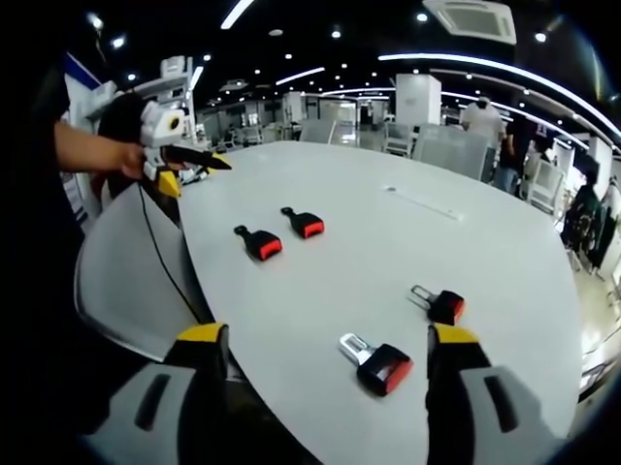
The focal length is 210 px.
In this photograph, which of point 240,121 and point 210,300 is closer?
point 210,300

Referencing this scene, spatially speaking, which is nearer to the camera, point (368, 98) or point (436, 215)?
point (436, 215)

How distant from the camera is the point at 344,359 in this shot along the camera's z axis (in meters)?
0.204

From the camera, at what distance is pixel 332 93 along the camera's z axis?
5522 millimetres

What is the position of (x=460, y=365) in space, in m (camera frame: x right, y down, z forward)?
(0.063, 0.057, 0.061)

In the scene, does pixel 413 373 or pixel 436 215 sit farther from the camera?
pixel 436 215

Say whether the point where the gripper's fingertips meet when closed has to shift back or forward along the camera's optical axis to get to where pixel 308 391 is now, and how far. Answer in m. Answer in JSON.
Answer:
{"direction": "forward", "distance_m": 0.046}

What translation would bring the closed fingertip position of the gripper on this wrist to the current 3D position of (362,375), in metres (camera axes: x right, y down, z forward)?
(0.040, 0.077, 0.045)

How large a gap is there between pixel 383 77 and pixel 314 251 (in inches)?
262.93

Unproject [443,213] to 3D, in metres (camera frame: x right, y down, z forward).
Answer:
(0.350, -0.068, 0.494)

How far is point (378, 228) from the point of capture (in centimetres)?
43.6

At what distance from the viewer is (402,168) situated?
34.84 inches

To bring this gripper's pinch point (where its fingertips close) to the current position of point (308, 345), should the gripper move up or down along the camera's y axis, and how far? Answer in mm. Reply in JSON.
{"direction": "down", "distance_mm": 67}

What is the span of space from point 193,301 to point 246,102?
7.237 metres

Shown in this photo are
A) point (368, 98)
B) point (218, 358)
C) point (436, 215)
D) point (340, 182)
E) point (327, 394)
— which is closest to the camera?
point (218, 358)

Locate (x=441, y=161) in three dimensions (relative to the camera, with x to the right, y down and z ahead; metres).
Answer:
(0.707, -0.440, 0.963)

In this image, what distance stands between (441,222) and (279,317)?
437mm

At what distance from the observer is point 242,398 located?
175mm

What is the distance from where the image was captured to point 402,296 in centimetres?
27.7

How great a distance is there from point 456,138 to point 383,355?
4.020 feet

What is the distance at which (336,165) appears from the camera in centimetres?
91.4

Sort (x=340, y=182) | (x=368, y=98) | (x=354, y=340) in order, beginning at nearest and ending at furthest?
(x=354, y=340), (x=340, y=182), (x=368, y=98)

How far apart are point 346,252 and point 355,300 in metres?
0.113

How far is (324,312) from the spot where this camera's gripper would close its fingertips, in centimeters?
14.3

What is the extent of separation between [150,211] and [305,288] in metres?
0.379

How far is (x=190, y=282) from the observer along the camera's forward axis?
327mm

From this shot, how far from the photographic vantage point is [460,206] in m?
0.533
